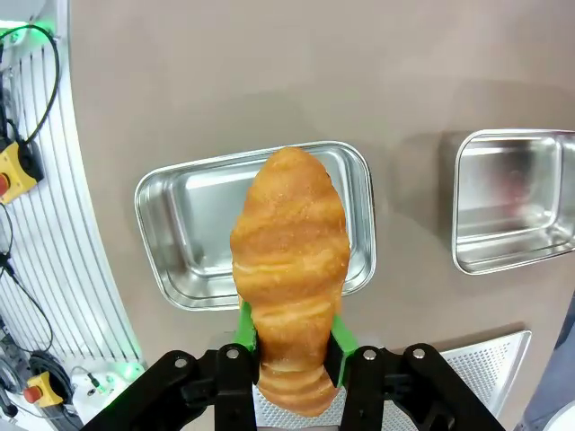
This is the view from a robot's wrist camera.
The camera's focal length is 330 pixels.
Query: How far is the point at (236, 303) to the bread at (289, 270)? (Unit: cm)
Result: about 17 centimeters
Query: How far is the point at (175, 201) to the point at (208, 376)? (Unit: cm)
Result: about 22 centimeters
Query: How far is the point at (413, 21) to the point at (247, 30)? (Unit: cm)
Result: about 15 centimeters
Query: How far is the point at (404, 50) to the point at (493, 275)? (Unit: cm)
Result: about 26 centimeters
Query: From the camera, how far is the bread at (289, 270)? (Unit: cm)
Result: about 11 centimeters
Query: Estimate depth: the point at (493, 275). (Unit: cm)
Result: about 32 centimeters
